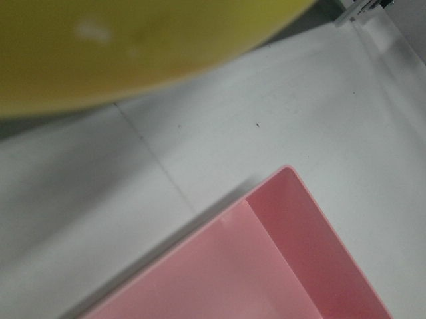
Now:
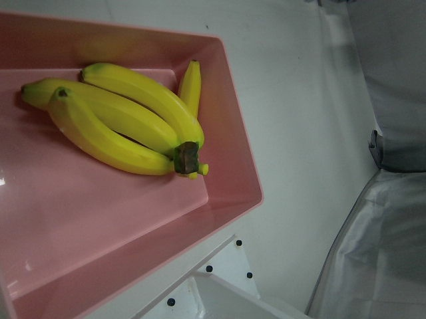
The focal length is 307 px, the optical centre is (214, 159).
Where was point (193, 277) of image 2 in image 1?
out of view
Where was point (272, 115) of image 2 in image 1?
[352, 176]
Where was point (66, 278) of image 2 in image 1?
out of view
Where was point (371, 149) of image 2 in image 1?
out of view
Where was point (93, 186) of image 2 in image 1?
out of view
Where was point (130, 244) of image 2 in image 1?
out of view
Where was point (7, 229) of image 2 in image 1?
out of view
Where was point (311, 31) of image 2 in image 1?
[354, 53]
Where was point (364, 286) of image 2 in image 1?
out of view
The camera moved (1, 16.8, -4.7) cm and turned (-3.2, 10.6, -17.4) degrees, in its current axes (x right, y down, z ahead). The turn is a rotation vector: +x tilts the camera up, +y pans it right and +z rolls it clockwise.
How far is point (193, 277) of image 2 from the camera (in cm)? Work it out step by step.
Match in image 1: out of view, so can't triangulate
Estimated depth ≈ 45.6 cm
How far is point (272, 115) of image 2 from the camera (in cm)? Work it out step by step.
Match in image 1: (352, 176)
Lens distortion: small
Corrected for the turn = (352, 176) rotated by (3.2, -10.6, 17.4) degrees = (281, 188)
Shift in y = 188 - 115 = 73 px
Pixels from centre = 188 - 159 = 29 px
Depth = (focal length · move down - pixels from centre · move ahead) / shift = (307 · 16.8 - 29 · (-4.7)) / 73 = (5157.6 - (-136.3)) / 73 = 5293.9 / 73 = 72.5 cm
